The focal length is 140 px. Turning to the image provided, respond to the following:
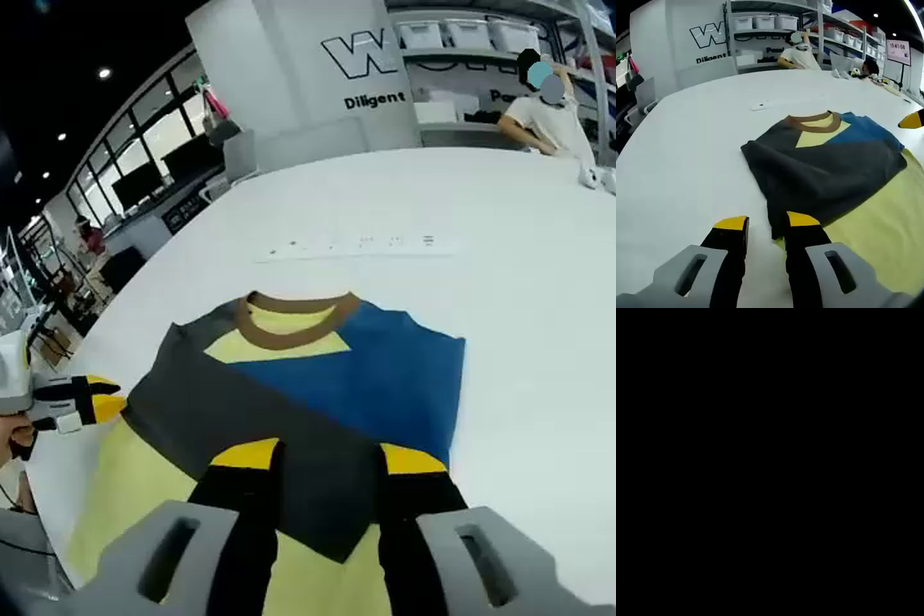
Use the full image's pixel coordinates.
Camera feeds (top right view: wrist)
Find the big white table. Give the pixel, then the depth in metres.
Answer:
(675,166), 0.197 metres

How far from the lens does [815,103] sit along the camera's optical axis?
36.3 centimetres

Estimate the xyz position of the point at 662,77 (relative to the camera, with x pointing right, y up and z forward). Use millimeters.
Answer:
(-1730, 1257, 1431)

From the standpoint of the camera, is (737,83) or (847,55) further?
(847,55)

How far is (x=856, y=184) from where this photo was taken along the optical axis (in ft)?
0.521

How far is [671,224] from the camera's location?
0.124m

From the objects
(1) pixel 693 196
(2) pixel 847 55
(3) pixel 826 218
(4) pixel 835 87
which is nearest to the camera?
(3) pixel 826 218

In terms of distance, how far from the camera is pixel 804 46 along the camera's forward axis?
1394mm

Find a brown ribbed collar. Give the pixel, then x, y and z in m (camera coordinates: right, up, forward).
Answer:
(813, 119), at (0.096, 0.075, 0.284)

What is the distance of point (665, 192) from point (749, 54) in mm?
2036

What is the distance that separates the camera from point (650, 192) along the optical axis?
154mm

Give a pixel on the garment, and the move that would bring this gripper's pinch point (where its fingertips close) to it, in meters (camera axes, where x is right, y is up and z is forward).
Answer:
(825, 163), offset (0.093, 0.036, 0.065)

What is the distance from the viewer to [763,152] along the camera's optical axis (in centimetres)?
18.5

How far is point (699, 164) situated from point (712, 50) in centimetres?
250.8

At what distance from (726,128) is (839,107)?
1.047 ft

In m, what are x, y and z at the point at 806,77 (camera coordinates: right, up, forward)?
(0.204, 0.414, 0.644)

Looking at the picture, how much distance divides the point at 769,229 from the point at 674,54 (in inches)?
102.92

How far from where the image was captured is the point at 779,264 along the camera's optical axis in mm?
101

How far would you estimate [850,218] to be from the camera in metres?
0.129

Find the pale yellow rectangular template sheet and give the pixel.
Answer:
[887,224]

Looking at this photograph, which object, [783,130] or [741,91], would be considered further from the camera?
[741,91]
